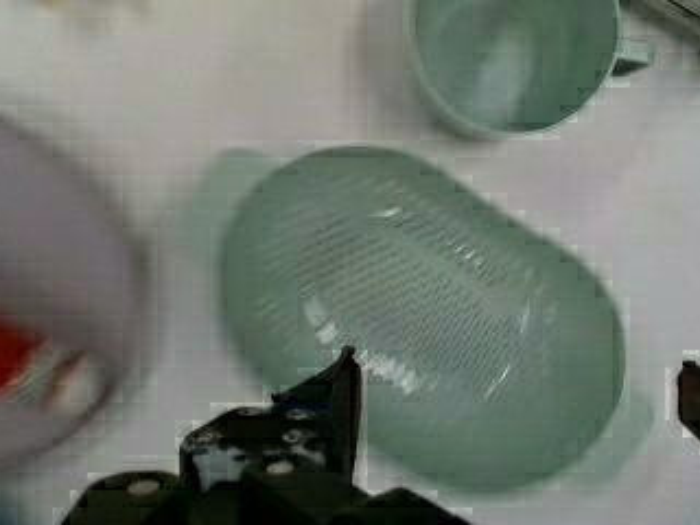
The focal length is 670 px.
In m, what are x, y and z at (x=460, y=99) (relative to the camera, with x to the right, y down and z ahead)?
(0.073, -0.109, 0.445)

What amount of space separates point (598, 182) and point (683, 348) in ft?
0.400

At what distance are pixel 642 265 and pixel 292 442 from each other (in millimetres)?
383

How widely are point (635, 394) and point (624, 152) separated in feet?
0.525

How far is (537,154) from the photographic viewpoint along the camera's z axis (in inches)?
17.54

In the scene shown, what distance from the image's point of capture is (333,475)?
0.098 m

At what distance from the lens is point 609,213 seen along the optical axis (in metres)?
0.438

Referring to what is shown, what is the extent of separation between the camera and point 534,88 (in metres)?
0.440

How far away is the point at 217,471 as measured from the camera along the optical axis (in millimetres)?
106

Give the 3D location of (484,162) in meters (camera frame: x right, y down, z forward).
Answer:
(0.091, -0.067, 0.451)

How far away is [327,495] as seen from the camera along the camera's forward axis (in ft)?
0.303

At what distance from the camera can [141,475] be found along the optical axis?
0.095 m

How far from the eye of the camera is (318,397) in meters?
0.129

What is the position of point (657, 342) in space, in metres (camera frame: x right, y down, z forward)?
(0.201, 0.052, 0.434)

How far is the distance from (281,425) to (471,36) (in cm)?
38.1

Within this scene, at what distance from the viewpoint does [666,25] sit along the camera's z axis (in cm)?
43.7

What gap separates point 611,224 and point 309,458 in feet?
1.249

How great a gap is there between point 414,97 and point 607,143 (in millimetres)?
131
